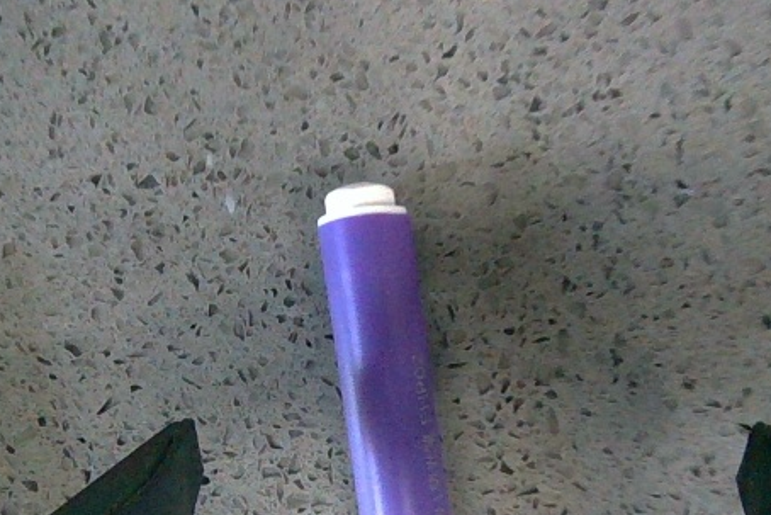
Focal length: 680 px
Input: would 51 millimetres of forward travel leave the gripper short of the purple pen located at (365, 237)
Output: no
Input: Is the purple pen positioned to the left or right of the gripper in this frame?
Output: The side of the gripper that the purple pen is on is the left.
